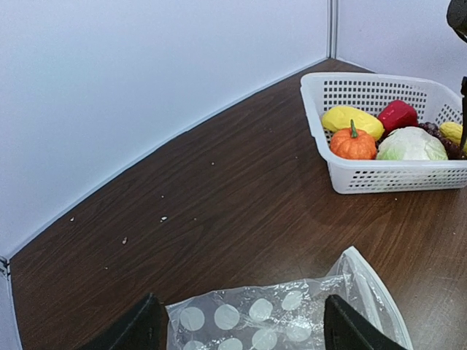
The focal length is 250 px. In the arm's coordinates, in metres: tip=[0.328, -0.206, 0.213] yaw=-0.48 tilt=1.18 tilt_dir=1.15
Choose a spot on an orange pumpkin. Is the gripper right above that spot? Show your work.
Orange pumpkin: at (351, 144)
Going straight down, the gripper lands at: (266, 347)
Gap right in the image ≈ 0.154 m
Gap up in the image ≈ 0.266 m
Image right, in the arm's axes = (cos(yaw), sin(yaw)) = (cos(-0.48), sin(-0.48)) = (0.887, -0.462)
Image up, in the arm's axes = (-sin(yaw), cos(yaw)) = (0.462, 0.887)
Move = gap right * image right + gap up * image up = 0.154 * (0.887, -0.462) + 0.266 * (0.462, 0.887) = (0.259, 0.165) m
Goal = tip + move = (0.328, -0.206) + (0.259, 0.165) = (0.587, -0.041) m
Length of the move = sqrt(0.259^2 + 0.165^2) = 0.307 m
Lined up (within 0.02 m)? 0.307 >= 0.02, so no
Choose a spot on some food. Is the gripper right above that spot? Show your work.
Food: at (336, 119)
Going straight down, the gripper lands at: (266, 347)
Gap right in the image ≈ 0.154 m
Gap up in the image ≈ 0.347 m
Image right, in the arm's axes = (cos(yaw), sin(yaw)) = (cos(-0.48), sin(-0.48)) = (0.887, -0.462)
Image up, in the arm's axes = (-sin(yaw), cos(yaw)) = (0.462, 0.887)
Move = gap right * image right + gap up * image up = 0.154 * (0.887, -0.462) + 0.347 * (0.462, 0.887) = (0.297, 0.237) m
Goal = tip + move = (0.328, -0.206) + (0.297, 0.237) = (0.625, 0.031) m
Length of the move = sqrt(0.297^2 + 0.237^2) = 0.380 m
Lined up (within 0.02 m)? 0.380 >= 0.02, so no
